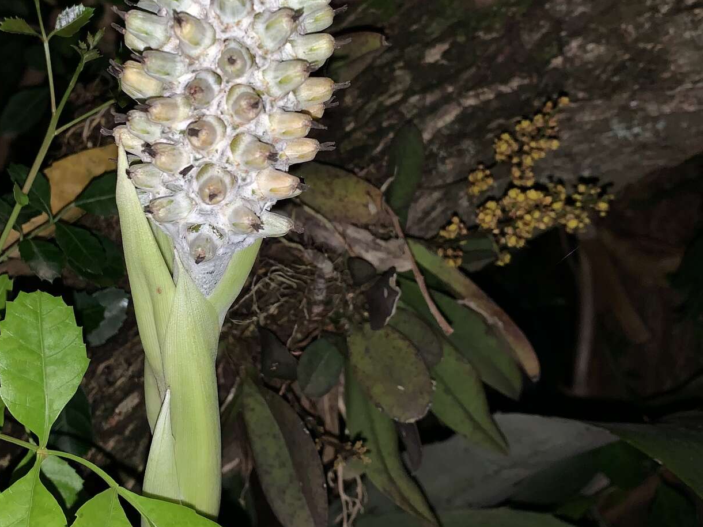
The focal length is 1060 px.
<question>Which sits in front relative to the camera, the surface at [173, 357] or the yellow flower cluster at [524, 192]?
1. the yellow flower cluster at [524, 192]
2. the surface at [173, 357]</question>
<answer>2. the surface at [173, 357]</answer>
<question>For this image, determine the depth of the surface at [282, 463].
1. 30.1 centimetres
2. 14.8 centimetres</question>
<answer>1. 30.1 centimetres</answer>
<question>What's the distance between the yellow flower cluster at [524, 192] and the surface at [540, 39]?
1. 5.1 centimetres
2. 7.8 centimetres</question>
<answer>1. 5.1 centimetres</answer>
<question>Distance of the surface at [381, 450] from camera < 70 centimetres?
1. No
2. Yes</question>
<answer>2. Yes</answer>
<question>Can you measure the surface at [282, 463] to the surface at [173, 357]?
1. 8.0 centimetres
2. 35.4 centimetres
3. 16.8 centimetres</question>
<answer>1. 8.0 centimetres</answer>
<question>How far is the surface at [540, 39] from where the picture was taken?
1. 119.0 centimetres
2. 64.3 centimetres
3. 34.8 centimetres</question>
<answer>3. 34.8 centimetres</answer>
